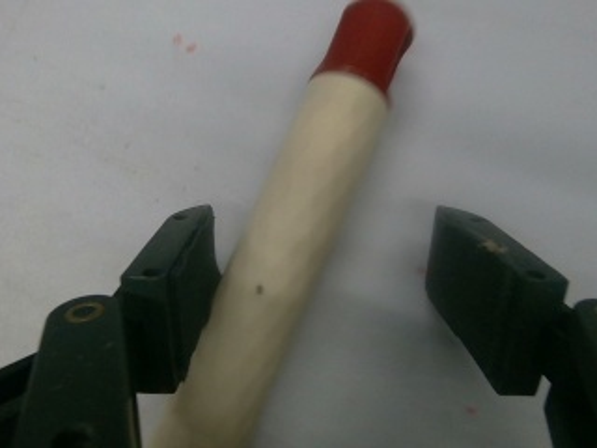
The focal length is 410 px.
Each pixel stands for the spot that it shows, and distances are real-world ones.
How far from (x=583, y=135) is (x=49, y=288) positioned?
0.171m

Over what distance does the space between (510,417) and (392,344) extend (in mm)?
35

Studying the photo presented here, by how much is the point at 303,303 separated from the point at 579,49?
0.424 feet

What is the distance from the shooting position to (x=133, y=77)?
0.451 ft

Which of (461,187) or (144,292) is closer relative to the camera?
(144,292)

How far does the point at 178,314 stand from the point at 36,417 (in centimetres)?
2.6

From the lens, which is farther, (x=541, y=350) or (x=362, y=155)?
(x=362, y=155)

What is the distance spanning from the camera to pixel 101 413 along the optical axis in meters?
0.047

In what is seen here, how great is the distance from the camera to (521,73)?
0.137m

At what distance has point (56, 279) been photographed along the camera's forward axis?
4.61 inches

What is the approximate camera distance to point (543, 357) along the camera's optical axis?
0.233ft

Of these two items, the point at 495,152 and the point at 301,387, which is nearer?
the point at 301,387

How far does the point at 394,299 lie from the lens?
11.5 centimetres

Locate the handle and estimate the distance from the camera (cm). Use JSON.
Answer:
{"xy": [297, 234], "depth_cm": 10.4}

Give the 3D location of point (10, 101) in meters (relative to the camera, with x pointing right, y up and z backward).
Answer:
(-0.098, 0.042, -0.135)

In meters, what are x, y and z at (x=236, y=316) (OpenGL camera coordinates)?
(-0.015, -0.022, -0.097)

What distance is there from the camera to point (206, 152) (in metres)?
0.129

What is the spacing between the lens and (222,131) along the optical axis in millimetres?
131
